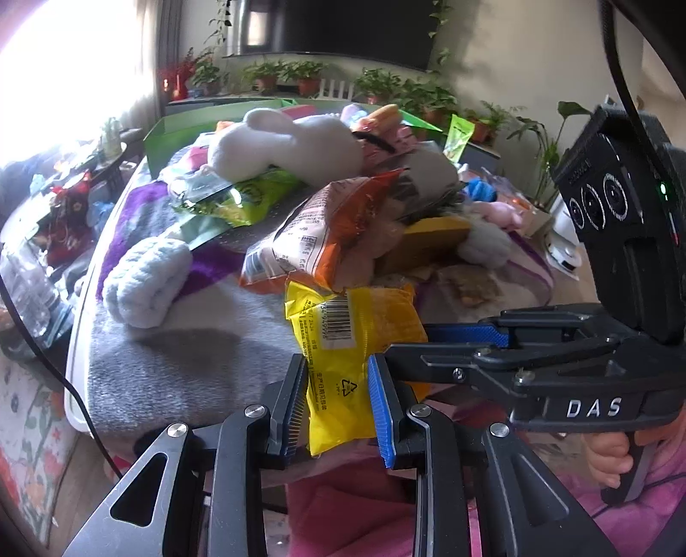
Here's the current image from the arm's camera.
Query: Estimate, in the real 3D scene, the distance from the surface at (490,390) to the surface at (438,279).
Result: 166 millimeters
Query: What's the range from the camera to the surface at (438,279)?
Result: 235 millimeters
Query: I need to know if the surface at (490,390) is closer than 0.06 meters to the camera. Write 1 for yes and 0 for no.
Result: 0
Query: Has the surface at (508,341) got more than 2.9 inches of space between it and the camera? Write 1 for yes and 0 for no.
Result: 1
